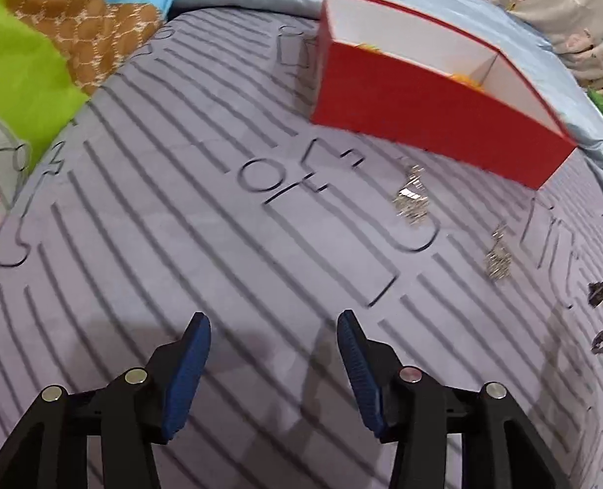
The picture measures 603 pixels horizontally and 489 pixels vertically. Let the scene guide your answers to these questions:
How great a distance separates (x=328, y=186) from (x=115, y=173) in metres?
0.127

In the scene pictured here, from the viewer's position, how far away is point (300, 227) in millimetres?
157

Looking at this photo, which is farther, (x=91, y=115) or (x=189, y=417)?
(x=91, y=115)

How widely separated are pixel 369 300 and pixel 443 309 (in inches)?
1.80

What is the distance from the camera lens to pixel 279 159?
0.580ft

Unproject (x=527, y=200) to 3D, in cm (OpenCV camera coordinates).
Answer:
(20.3, -3.7, 21.3)

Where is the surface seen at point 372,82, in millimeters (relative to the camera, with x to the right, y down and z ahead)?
(46, -99, 164)

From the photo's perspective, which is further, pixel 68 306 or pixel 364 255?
pixel 364 255

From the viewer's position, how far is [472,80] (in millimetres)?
304

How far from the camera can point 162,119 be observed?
17.7 cm

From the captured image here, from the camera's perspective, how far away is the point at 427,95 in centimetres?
16.6

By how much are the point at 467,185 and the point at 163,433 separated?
0.759ft

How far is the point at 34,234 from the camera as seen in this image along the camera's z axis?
4.79 inches

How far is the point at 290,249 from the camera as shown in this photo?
15.0 centimetres

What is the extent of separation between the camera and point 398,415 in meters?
0.068

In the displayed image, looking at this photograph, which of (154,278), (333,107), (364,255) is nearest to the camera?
(154,278)

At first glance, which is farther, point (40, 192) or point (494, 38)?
point (494, 38)

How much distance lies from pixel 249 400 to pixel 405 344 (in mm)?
78

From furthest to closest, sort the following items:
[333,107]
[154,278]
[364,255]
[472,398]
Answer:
1. [333,107]
2. [364,255]
3. [154,278]
4. [472,398]

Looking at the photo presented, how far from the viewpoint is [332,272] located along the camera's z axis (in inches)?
5.84

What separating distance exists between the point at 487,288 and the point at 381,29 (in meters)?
0.290

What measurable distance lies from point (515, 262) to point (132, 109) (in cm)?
29.5

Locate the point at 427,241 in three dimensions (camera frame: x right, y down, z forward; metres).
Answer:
(0.075, -0.002, 0.169)
